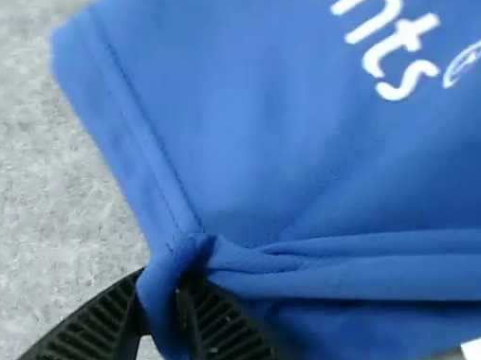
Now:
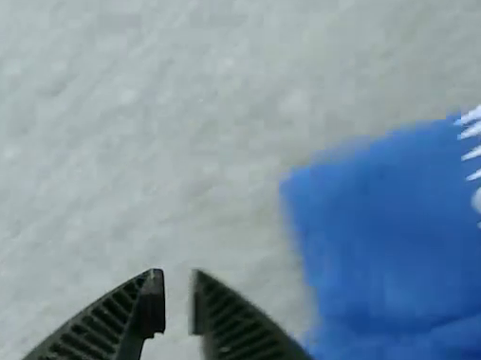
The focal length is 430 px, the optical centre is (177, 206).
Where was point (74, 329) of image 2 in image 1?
on the gripper
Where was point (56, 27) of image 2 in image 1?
out of view
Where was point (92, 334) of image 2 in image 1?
on the gripper
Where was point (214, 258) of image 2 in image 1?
[16, 184]
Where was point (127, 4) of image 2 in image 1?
out of view
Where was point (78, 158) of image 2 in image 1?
out of view
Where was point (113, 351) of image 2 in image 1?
on the gripper
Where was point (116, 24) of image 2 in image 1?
out of view
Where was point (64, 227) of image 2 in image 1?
out of view
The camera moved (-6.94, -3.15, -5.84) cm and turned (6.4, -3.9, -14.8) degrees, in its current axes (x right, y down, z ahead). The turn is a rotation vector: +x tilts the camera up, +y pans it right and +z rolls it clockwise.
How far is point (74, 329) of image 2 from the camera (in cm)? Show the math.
Match in image 1: it moves with the camera, so can't triangulate
Estimated depth: about 10.2 cm
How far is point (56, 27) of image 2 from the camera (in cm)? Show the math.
Match in image 1: out of view, so can't triangulate
Estimated depth: about 30.9 cm
